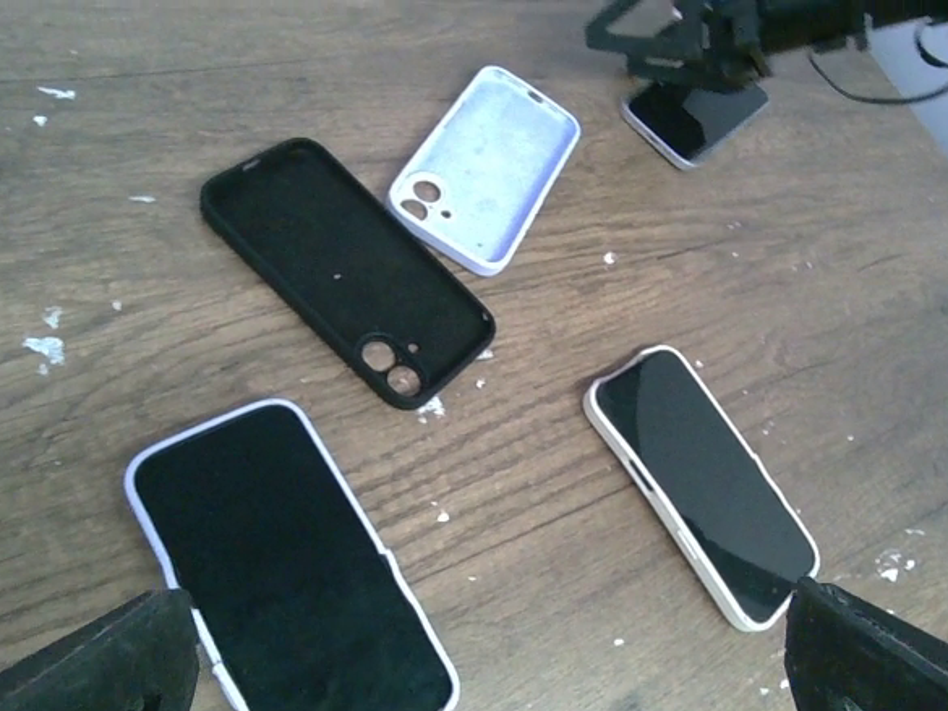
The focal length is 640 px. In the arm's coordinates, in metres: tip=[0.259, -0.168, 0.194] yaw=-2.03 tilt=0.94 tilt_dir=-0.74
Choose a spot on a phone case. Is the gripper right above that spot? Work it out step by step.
Phone case: at (477, 182)
Spot straight below the gripper: (333, 672)
Offset right in the picture: about 0.059 m
Offset up in the picture: about 0.269 m
Picture right, in the arm's axes = (cos(yaw), sin(yaw)) = (cos(-2.03), sin(-2.03)) = (-0.443, -0.896)
Picture up, in the arm's axes = (-sin(yaw), cos(yaw)) = (0.896, -0.443)
Move = offset right * picture right + offset up * picture up = 0.059 * (-0.443, -0.896) + 0.269 * (0.896, -0.443) = (0.215, -0.172) m
Target = tip + move = (0.259, -0.168) + (0.215, -0.172) = (0.474, -0.340) m
Length of the move = sqrt(0.215^2 + (-0.172)^2) = 0.275 m
Lined up (within 0.02 m)? 0.275 >= 0.02, so no
